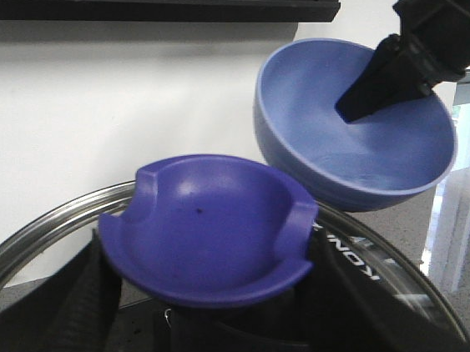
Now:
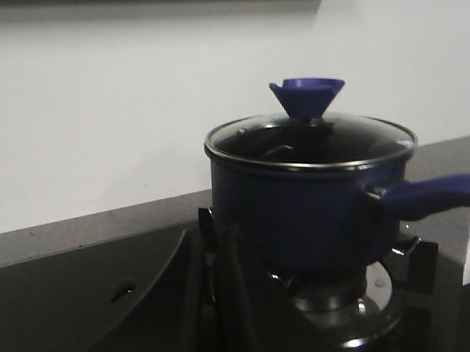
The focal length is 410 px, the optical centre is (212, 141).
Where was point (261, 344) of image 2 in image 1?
on the gripper
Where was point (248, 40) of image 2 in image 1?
[216, 86]
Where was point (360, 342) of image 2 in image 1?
out of view
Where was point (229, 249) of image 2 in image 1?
on the gripper
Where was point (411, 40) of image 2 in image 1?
hidden
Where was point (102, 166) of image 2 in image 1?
hidden
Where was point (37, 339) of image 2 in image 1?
out of view
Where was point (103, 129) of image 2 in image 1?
[44, 186]
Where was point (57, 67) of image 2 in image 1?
out of view
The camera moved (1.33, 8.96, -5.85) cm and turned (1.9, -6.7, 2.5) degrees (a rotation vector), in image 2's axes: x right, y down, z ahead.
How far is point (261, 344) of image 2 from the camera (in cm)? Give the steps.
Same point in image 1: it moves with the camera, so can't triangulate
Estimated depth ≈ 6.3 cm
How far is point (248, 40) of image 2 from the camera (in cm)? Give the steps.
Same point in image 1: (216, 86)
Lens distortion: small
With the camera's turn undone = (216, 86) rotated by (-1.9, 6.7, -2.5) degrees = (262, 98)
Shift in y = 98 − 40 = 58 px
Pixels from centre = 98 − 141 = -43 px
Depth = (focal length × move down − pixels from centre × move ahead) / shift = (410 × 8.96 − (-43) × (-5.85)) / 58 = (3673.6 − 251.55) / 58 = 3422.05 / 58 = 59.0 cm
